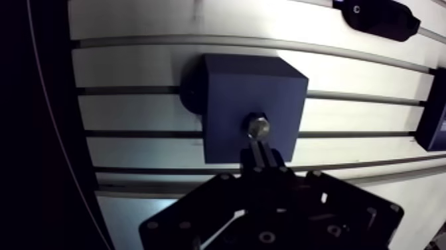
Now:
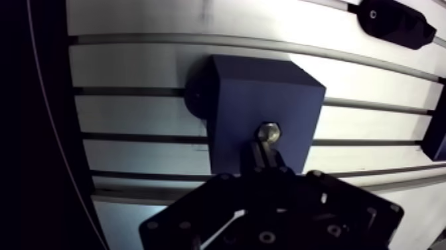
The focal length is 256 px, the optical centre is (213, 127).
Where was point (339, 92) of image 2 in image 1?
[327, 85]
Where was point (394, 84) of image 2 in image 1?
[383, 76]
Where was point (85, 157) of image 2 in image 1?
[89, 154]
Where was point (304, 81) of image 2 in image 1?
[289, 74]
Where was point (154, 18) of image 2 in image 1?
[149, 22]
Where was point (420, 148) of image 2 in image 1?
[414, 139]
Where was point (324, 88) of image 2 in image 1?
[307, 79]
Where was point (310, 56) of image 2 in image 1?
[298, 51]
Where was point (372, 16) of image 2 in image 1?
[356, 11]
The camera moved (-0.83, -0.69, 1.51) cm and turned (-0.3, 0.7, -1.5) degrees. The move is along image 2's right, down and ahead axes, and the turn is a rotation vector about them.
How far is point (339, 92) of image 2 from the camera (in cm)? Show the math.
In image 1: (327, 85)
Lens distortion: too large to triangulate
Depth ≈ 24.1 cm
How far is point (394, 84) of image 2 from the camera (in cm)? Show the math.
In image 1: (383, 76)
Lens distortion: too large to triangulate
Depth ≈ 24.0 cm
